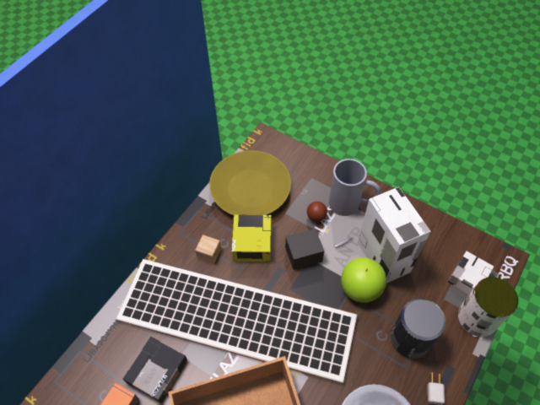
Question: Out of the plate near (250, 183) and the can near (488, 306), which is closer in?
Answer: the can

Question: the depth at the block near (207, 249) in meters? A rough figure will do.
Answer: 1.07 metres

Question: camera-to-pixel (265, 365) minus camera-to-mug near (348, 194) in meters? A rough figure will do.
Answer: -0.17 metres

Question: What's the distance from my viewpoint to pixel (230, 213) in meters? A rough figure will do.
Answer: 1.13 metres

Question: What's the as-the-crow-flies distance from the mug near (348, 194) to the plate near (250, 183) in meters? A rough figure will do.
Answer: 0.23 metres

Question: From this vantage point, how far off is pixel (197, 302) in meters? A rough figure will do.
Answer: 1.03 metres

